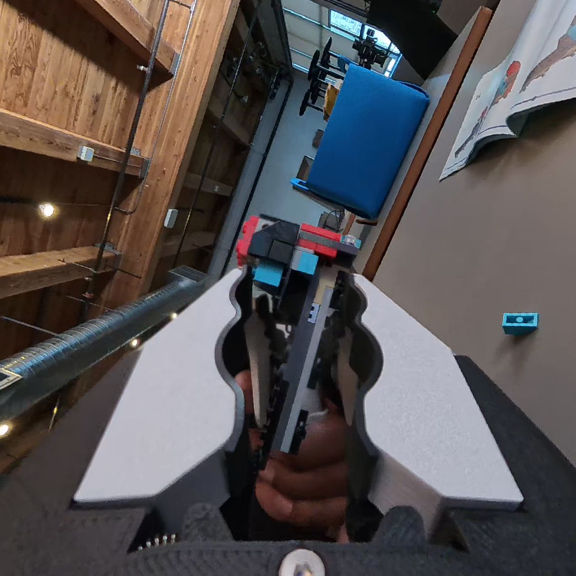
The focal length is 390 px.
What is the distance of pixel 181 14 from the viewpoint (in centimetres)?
455.3

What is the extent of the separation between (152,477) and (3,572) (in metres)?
0.021

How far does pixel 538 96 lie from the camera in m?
0.267

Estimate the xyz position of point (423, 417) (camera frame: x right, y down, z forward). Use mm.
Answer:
(27, 26, 75)

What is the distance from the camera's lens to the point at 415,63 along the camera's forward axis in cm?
158.2

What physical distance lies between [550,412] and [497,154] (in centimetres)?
26.4

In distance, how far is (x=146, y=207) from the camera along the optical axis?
4.989 m

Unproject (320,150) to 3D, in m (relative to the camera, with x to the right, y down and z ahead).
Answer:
(0.109, -0.427, 1.251)

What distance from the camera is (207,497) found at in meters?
0.068

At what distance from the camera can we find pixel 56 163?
383.9 cm

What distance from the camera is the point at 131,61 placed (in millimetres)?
4324

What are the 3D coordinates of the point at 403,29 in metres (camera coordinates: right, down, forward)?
(0.426, -0.937, 1.457)

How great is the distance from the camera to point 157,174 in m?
4.909

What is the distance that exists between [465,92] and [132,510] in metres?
0.667

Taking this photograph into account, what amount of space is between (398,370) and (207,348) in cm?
4.5

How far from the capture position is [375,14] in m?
1.529
